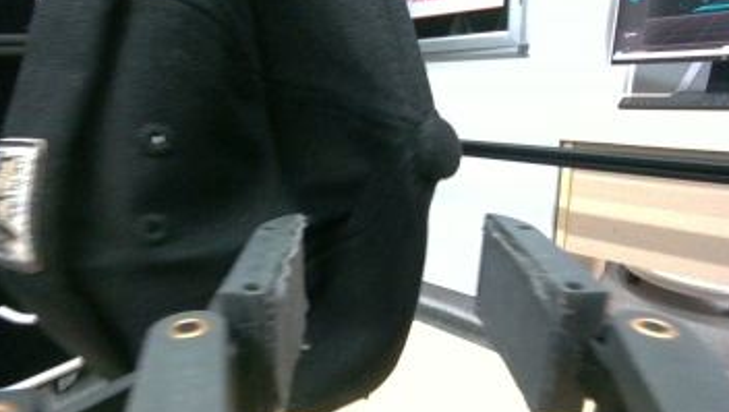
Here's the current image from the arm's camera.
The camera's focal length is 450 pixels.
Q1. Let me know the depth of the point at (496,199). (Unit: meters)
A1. ~1.445 m.

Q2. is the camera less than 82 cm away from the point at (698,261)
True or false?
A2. False.

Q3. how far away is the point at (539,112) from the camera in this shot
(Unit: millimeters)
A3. ~1579 mm.

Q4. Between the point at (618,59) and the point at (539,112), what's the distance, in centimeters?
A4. ~27.7 cm.

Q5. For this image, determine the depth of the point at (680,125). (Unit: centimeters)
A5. ~108.7 cm.

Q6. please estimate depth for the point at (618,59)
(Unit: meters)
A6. ~1.454 m.

